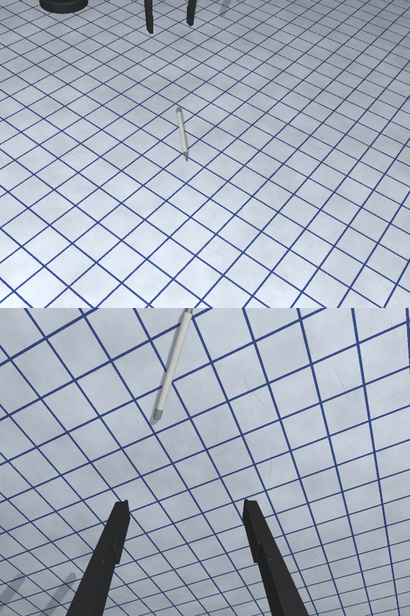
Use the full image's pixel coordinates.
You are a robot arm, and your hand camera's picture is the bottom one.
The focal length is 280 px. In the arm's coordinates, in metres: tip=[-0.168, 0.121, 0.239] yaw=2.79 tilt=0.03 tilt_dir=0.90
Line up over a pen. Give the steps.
Pen: pixel (174, 358)
Going straight down, the gripper lands at: (186, 390)
Error right in the picture ≈ -0.009 m
Error up in the picture ≈ 0.029 m
Picture right, in the arm's axes = (cos(yaw), sin(yaw)) = (cos(2.79), sin(2.79)) = (-0.939, 0.344)
Picture up, in the arm's axes = (-sin(yaw), cos(yaw)) = (-0.344, -0.939)
Move = error right · picture right + error up · picture up = -0.009 · (-0.939, 0.344) + 0.029 · (-0.344, -0.939) = (-0.002, -0.030) m
Target = tip + move = (-0.168, 0.121) + (-0.002, -0.030) = (-0.170, 0.091) m
Length of the move = √((-0.002)² + (-0.030)²) = 0.030 m
Lined up already (within 0.02 m)? 0.030 ≥ 0.02, so no
